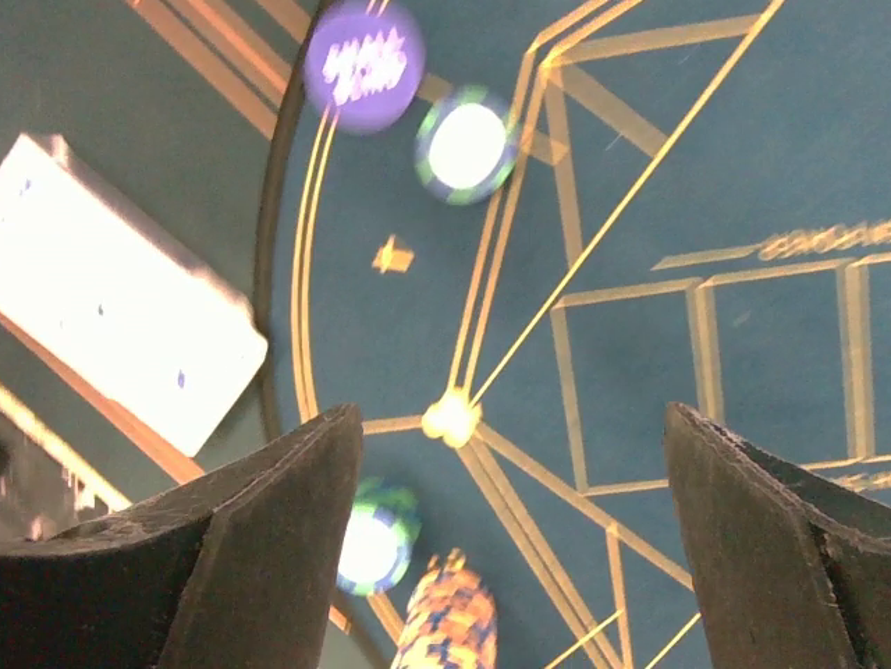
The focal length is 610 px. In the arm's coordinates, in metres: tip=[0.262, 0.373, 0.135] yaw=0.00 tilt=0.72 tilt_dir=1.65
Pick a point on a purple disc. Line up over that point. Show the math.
Purple disc: at (364, 59)
Going straight down, the gripper lands at: (532, 374)
Offset right in the image ≈ -0.068 m
Offset up in the image ≈ 0.132 m
Image right, in the arm's axes = (cos(yaw), sin(yaw)) = (cos(0.00), sin(0.00)) = (1.000, 0.000)
Image up, in the arm's axes = (-sin(yaw), cos(yaw)) = (0.000, 1.000)
Move = offset right × image right + offset up × image up = -0.068 × (1.000, 0.000) + 0.132 × (0.000, 1.000) = (-0.068, 0.132) m
New position = tip + move = (0.262, 0.373) + (-0.068, 0.132) = (0.194, 0.505) m
Distance to move = √((-0.068)² + 0.132²) = 0.148 m
Lined up already (within 0.02 m)? 0.148 ≥ 0.02, so no
